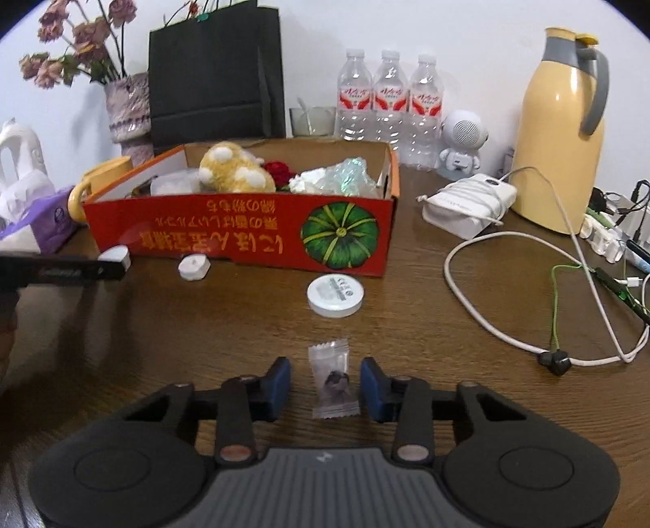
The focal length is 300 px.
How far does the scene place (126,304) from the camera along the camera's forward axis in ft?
0.715

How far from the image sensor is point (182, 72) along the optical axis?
38.8 centimetres

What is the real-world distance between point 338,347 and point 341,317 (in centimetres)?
3.9

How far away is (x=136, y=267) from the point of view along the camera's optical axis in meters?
0.262

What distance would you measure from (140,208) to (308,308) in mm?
181

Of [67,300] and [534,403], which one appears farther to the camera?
[67,300]

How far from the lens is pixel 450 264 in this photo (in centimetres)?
26.2

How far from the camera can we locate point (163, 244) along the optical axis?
256 mm

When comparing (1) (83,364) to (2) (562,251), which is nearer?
(1) (83,364)

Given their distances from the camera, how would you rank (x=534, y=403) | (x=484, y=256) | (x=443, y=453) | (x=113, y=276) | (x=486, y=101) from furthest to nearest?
(x=486, y=101), (x=484, y=256), (x=113, y=276), (x=534, y=403), (x=443, y=453)

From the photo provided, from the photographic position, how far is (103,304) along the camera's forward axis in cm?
21.8

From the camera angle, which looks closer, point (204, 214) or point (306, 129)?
point (204, 214)

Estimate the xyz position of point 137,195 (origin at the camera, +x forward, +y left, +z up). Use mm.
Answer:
(328, 249, 129)

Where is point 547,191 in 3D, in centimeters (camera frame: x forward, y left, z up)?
(31.2, -30.0, 13.8)

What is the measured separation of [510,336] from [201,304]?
0.772 feet

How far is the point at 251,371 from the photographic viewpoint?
174 mm

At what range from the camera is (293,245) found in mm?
235

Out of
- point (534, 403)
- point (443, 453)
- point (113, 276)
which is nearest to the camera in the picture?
point (443, 453)

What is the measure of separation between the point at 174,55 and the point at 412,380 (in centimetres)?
61.6

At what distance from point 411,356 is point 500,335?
0.072 meters

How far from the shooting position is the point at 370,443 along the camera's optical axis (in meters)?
0.138

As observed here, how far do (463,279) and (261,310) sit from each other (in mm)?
172

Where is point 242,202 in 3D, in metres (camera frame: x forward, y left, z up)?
(0.216, 0.063, 0.068)
